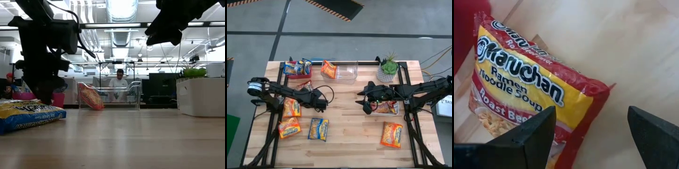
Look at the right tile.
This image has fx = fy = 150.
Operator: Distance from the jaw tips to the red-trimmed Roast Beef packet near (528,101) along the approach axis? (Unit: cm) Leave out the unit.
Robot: 1.2
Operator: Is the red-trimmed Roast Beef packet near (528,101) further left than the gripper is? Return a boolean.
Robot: true
